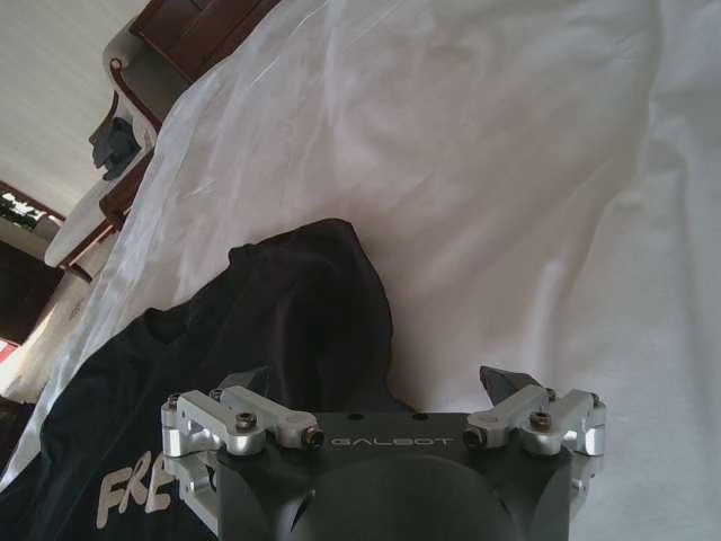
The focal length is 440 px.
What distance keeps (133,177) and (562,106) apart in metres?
1.66

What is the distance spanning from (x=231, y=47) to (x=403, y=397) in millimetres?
2905

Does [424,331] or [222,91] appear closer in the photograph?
[424,331]

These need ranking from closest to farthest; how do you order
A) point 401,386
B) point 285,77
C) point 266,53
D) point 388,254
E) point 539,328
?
point 539,328 < point 401,386 < point 388,254 < point 285,77 < point 266,53

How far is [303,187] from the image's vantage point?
496 millimetres

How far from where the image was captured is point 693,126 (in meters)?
0.23

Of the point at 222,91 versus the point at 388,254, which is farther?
the point at 222,91

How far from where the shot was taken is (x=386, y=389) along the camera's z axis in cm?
27.4

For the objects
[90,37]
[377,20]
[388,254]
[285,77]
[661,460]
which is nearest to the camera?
[661,460]

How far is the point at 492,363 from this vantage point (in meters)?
0.23

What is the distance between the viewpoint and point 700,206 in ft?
0.67

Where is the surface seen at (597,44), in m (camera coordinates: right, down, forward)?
(0.177, -0.168, 0.319)

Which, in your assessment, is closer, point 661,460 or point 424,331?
point 661,460

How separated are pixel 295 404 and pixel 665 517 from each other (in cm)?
19.8

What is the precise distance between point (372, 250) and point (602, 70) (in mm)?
212

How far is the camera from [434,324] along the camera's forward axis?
0.914ft

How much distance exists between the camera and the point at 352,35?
0.62 meters

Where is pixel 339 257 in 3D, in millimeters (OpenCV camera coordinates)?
(-13, -14, 377)

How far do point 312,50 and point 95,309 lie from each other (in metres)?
0.61

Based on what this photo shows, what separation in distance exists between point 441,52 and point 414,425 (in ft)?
1.39

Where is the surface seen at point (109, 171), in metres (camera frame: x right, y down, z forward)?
(-1.766, -0.737, 3.152)

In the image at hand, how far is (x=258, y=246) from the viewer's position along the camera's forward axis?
1.546 feet

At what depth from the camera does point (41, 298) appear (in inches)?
171.69
